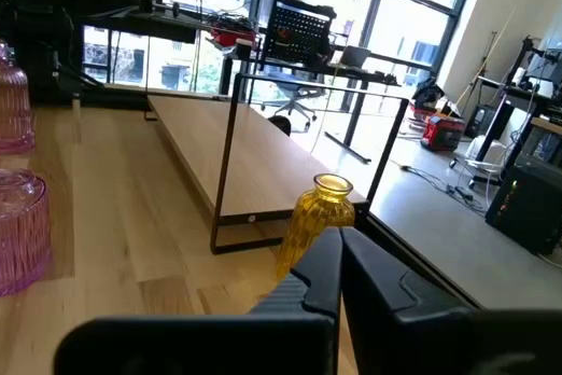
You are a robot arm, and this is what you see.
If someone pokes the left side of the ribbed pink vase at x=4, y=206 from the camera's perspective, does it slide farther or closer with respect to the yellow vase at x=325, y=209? closer
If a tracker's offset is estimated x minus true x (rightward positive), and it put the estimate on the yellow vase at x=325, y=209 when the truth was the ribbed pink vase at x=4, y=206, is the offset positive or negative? positive
